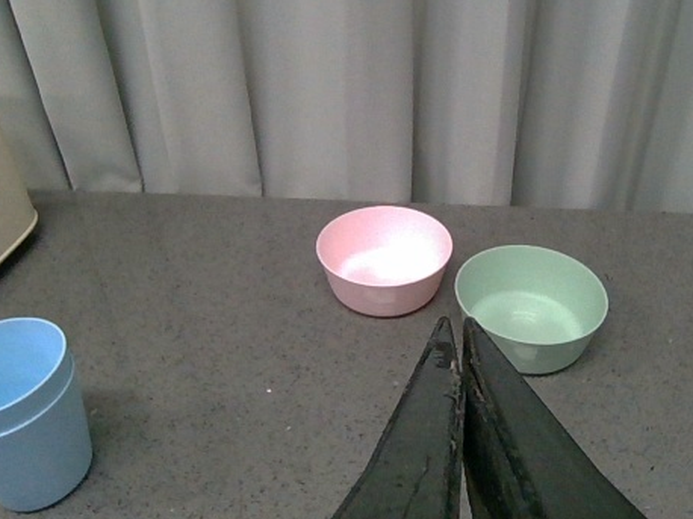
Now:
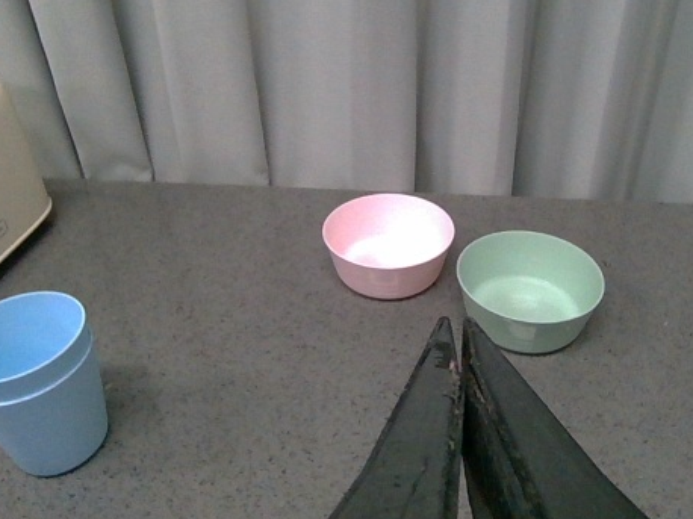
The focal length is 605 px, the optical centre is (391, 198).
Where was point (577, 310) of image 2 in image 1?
[580, 329]
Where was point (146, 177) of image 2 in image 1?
[135, 188]
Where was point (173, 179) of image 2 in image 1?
[163, 190]
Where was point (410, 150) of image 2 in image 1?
[407, 159]
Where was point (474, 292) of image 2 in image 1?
[473, 310]
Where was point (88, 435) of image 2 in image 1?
[70, 467]
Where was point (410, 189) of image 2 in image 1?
[407, 200]
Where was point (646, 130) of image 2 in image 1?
[648, 138]
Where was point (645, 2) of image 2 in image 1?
[647, 8]
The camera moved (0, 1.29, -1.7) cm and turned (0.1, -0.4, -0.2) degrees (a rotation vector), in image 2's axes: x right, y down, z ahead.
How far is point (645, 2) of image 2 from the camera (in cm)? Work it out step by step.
Match in image 1: (647, 8)
Lens distortion: small
With the camera's turn undone = (647, 8) rotated by (-0.1, 0.4, 0.2) degrees = (653, 9)
Disparity in x = 653 − 645 = 8 px, too small to triangulate
Depth by eye ≈ 60.1 cm
